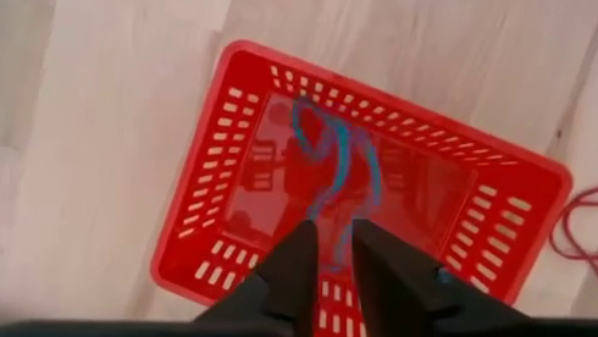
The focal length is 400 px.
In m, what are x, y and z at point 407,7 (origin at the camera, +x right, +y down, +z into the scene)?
(0.057, -0.084, 0.208)

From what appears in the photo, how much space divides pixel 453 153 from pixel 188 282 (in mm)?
142

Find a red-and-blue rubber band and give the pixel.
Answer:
(342, 161)

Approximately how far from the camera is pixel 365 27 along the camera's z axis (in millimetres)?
210

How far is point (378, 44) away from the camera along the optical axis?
8.30 inches

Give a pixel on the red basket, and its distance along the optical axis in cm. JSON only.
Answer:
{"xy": [208, 189], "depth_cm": 19.3}

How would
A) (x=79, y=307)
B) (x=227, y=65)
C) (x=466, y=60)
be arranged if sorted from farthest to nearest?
(x=79, y=307) → (x=466, y=60) → (x=227, y=65)

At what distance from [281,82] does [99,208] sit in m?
0.13

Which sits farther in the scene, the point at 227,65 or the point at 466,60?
the point at 466,60

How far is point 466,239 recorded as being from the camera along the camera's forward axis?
0.21 metres

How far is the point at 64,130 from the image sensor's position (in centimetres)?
22.1

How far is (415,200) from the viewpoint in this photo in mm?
218

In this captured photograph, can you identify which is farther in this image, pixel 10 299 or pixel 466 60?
pixel 10 299

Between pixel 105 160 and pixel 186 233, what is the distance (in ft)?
0.25

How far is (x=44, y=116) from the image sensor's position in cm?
22.0

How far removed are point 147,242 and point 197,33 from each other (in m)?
0.12

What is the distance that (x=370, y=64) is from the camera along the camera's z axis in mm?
212

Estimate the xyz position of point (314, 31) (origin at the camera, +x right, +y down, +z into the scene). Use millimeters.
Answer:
(8, -73, 211)

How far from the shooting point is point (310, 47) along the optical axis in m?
0.21
